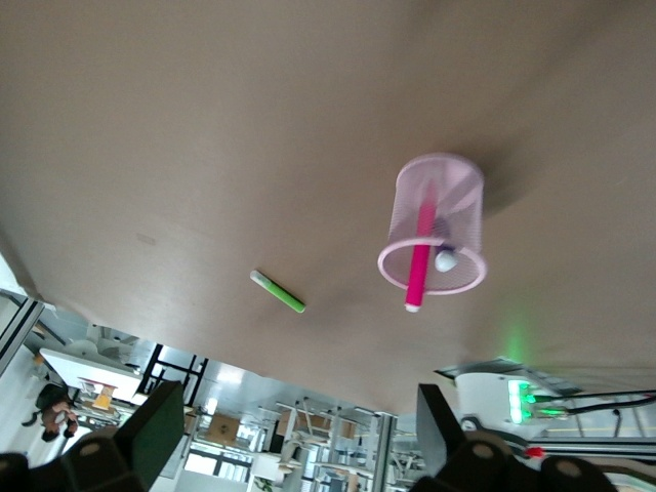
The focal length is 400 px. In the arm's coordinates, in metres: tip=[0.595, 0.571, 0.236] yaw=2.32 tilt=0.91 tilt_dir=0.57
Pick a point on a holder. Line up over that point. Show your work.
Holder: pixel (450, 200)
Where the gripper would land: (384, 65)
Gap right in the image ≈ 0.070 m
Gap up in the image ≈ -0.080 m
Image right, in the arm's axes = (cos(yaw), sin(yaw)) = (cos(2.32), sin(2.32)) = (-0.681, 0.732)
Image up, in the arm's axes = (-sin(yaw), cos(yaw)) = (-0.732, -0.681)
Move = gap right × image right + gap up × image up = 0.070 × (-0.681, 0.732) + (-0.080) × (-0.732, -0.681) = (0.011, 0.106) m
Goal = tip + move = (0.595, 0.571) + (0.011, 0.106) = (0.606, 0.677) m
Length of the move = √(0.011² + 0.106²) = 0.107 m
Lined up to begin with (within 0.02 m)? 0.107 ≥ 0.02, so no
